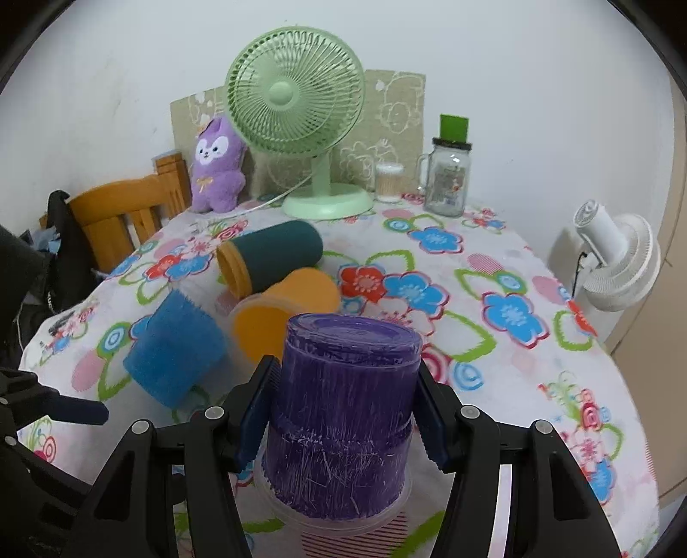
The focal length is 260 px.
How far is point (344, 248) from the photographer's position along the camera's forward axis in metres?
0.35

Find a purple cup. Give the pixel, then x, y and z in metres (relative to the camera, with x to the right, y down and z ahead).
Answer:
(343, 407), at (0.001, 0.036, 0.078)

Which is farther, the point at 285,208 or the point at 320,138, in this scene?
the point at 285,208

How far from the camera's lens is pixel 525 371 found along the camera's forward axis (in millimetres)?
177

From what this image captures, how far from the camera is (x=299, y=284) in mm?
186

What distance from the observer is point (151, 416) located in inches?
5.97

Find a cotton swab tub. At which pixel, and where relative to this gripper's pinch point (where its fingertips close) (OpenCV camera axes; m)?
[388, 183], offset (0.091, -0.250, 0.344)

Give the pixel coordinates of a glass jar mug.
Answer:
(446,180)

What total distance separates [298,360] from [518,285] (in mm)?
301

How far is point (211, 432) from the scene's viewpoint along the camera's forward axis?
2.49 inches

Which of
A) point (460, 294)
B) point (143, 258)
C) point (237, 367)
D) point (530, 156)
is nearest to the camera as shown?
point (237, 367)

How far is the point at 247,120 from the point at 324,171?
0.17 m

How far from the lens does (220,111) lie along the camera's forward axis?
453 millimetres

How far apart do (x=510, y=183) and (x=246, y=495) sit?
72.5 cm

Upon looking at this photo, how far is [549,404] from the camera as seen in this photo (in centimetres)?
14.8

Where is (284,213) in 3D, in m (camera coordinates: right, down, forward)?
(-0.106, -0.150, 0.467)

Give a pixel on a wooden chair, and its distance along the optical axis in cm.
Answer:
(123, 210), 56.1 cm

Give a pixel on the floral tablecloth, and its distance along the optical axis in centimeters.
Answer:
(515, 365), 18.4 centimeters

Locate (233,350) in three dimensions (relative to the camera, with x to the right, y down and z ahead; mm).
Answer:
(-92, 49, 211)

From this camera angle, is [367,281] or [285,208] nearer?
[367,281]

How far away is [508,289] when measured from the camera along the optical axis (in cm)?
26.7

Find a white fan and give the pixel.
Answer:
[614,262]

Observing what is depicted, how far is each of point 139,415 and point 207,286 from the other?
0.573ft
